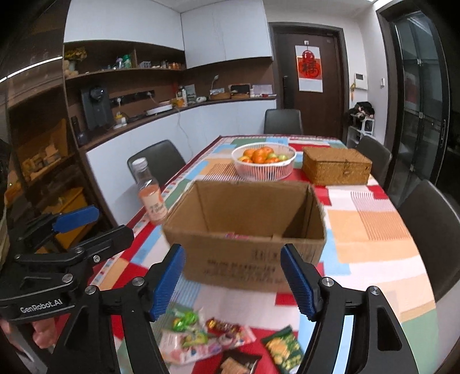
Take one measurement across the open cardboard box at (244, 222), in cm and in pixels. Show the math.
Actual size ~ 20.0 cm
Opposite edges: (242, 290), (246, 181)
Size in the image = sqrt((246 - 242)**2 + (290 - 181)**2) = 109 px
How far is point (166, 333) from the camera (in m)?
0.209
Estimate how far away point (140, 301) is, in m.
0.061
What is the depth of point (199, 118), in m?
1.920
